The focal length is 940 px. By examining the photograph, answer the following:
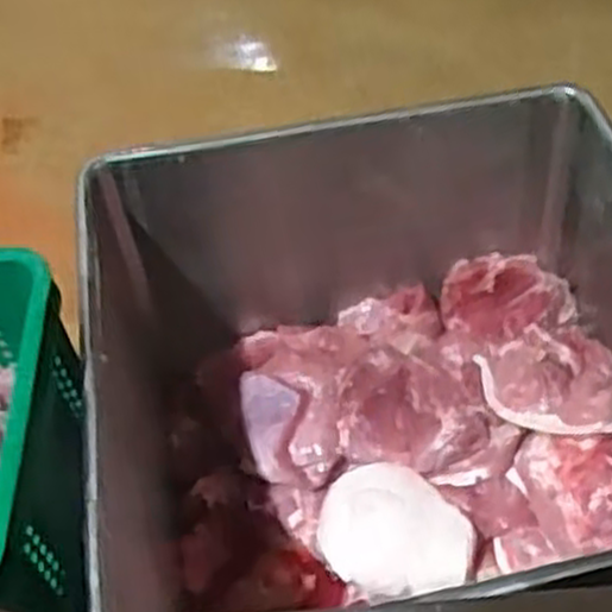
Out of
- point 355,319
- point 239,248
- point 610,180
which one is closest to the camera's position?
point 610,180

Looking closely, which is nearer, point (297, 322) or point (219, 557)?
point (219, 557)

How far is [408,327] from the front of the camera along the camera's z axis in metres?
1.34

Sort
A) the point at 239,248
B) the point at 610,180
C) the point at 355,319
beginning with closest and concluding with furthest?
the point at 610,180
the point at 239,248
the point at 355,319

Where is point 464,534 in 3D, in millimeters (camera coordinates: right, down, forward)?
(202, 292, 1175)

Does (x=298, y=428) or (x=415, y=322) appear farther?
(x=415, y=322)

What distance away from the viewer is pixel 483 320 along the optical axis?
52.86 inches

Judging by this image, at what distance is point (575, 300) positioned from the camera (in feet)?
4.41

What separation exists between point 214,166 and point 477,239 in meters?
0.46

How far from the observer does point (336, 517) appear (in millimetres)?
1208

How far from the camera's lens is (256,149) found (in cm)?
114.6

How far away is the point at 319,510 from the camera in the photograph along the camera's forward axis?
1.23 metres

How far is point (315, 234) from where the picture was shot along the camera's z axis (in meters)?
1.28

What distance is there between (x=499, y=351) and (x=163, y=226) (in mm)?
463

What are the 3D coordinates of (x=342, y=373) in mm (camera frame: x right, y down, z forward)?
(51, 91, 1259)

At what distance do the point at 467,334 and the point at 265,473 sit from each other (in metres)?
0.34

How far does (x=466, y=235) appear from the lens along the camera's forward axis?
4.577 ft

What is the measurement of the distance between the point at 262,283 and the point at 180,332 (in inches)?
5.15

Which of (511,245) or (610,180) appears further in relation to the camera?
(511,245)

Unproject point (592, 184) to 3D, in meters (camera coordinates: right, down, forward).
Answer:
(0.371, -0.157, 1.195)

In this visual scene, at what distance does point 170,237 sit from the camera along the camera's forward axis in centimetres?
122.0

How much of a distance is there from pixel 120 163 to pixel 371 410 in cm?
44.4

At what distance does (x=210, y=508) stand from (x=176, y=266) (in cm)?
32.1
